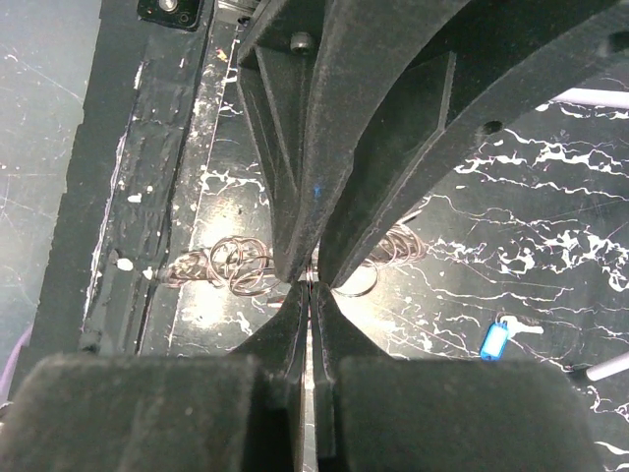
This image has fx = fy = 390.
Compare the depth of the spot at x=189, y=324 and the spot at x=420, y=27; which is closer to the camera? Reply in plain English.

The nearer to the camera, of the spot at x=189, y=324 and the spot at x=420, y=27, is the spot at x=420, y=27.

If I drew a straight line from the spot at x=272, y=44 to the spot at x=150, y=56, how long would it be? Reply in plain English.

The 3D distance between the spot at x=272, y=44 and the spot at x=150, y=56 comes to 0.406 m.

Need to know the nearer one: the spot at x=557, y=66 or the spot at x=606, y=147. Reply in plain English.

Comparing how far the spot at x=557, y=66 and the spot at x=606, y=147 are from the camera, the nearer is the spot at x=557, y=66.

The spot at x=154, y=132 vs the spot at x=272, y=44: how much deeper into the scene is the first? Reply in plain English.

The distance from the camera to the spot at x=154, y=132 minus the distance to the spot at x=272, y=44 comes out to 0.332 m.

